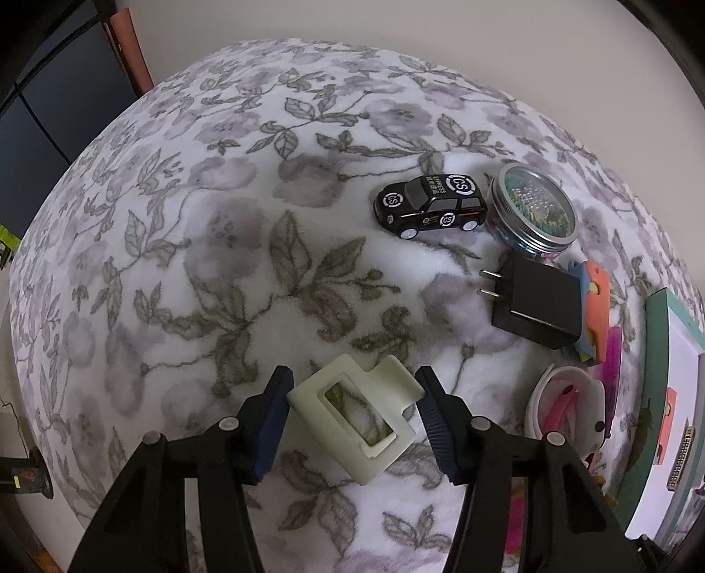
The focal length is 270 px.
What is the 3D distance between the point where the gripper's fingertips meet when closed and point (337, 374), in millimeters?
23

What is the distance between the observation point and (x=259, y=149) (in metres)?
0.191

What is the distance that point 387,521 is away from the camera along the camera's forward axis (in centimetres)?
10.7

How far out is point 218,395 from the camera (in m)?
0.129

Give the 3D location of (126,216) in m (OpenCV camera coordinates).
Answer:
(-0.204, -0.078, 0.173)

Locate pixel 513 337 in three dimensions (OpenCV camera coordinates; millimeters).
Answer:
(95, 21, 138)

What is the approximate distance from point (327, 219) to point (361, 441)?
0.124 metres

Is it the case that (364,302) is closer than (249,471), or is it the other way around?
(249,471)

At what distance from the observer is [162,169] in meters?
0.191

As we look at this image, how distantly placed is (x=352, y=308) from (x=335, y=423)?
0.210 feet

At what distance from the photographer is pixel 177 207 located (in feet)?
0.539

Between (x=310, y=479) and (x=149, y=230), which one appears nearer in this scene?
(x=310, y=479)

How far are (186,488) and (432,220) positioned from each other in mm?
219

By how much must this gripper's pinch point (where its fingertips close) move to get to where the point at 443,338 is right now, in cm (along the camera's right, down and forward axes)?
(5.0, -1.5, 0.9)

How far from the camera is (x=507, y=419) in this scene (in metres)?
0.123

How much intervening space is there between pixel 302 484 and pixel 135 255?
0.645 feet

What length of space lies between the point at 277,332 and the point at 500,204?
0.150m

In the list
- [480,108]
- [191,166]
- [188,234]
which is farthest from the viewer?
[480,108]

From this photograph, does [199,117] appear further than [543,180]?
Yes

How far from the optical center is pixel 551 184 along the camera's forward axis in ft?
0.465

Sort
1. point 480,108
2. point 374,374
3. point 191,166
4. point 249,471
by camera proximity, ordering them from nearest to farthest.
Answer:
point 249,471, point 374,374, point 191,166, point 480,108

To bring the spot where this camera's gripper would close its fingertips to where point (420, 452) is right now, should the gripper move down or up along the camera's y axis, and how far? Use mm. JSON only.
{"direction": "down", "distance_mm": 42}

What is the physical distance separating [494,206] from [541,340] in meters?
0.087

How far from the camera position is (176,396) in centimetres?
12.7

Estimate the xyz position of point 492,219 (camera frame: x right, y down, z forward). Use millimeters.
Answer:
(92, -54, 154)

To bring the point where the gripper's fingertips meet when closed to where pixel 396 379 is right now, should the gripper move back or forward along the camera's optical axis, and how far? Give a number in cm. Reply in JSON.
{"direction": "back", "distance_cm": 2.1}

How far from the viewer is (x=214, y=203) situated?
16.0 cm
